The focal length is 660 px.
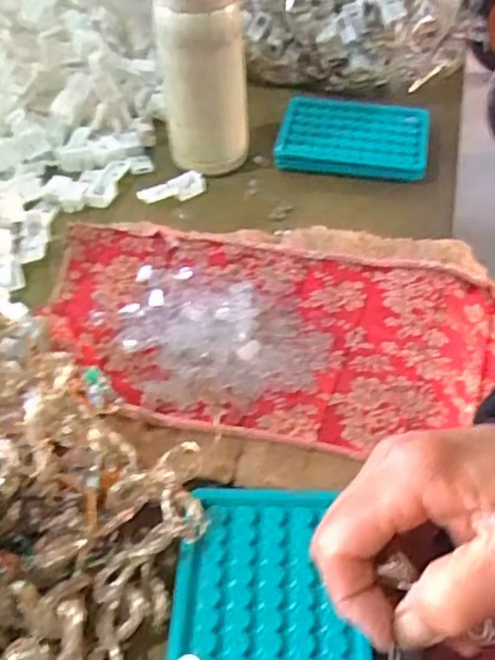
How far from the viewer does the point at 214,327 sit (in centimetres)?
45.3

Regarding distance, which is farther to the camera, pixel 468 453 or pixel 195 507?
pixel 195 507

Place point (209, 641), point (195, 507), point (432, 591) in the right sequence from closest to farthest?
point (432, 591) < point (209, 641) < point (195, 507)

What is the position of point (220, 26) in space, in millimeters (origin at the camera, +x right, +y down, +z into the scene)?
(-19, -220, 511)

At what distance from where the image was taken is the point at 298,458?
1.241ft

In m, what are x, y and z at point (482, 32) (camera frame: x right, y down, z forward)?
(0.268, -0.336, 0.771)

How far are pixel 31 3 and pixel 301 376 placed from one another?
47.4 centimetres

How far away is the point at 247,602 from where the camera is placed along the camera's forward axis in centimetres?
31.8

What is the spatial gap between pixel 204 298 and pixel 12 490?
0.202m

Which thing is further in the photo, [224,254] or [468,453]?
[224,254]

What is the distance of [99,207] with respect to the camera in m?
0.575

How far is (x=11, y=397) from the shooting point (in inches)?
15.23

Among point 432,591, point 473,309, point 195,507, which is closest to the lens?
point 432,591

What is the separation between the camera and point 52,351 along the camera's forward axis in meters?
0.433

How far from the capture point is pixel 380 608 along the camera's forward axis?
241 mm

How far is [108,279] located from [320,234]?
0.162 meters

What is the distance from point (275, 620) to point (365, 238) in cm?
30.2

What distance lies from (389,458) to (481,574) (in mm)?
54

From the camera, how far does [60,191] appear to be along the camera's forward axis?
57.6 centimetres

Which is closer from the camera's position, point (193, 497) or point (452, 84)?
point (193, 497)

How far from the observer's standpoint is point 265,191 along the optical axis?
58.5 centimetres

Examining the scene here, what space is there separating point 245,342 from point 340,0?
37.8 centimetres

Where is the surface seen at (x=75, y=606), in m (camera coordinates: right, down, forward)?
(-0.081, 0.130, 0.302)
